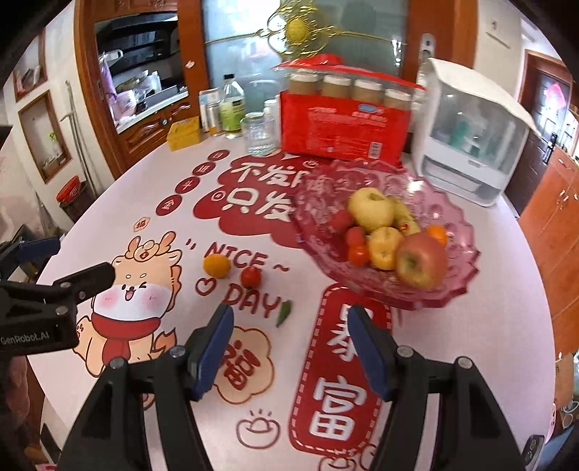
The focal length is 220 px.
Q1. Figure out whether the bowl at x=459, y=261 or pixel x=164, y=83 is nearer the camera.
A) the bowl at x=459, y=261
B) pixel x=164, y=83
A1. A

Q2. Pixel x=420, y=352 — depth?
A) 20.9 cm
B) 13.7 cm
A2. A

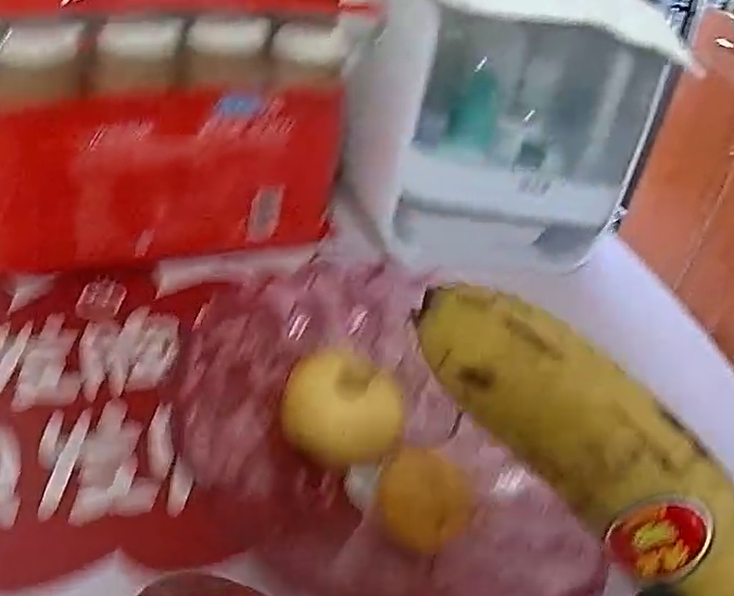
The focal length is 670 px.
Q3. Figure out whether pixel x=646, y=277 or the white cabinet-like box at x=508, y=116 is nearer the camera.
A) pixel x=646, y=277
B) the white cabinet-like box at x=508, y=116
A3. B

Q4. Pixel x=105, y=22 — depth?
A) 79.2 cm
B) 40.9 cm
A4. B

